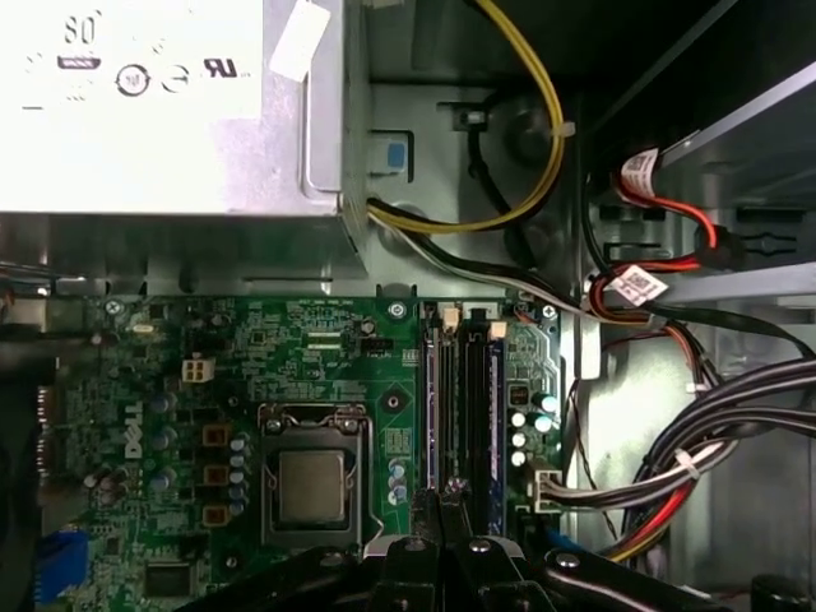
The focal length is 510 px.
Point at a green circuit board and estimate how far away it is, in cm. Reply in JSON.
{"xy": [185, 381], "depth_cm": 22.5}
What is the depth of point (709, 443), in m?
0.190
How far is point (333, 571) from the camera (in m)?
0.099
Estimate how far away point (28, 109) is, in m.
0.097
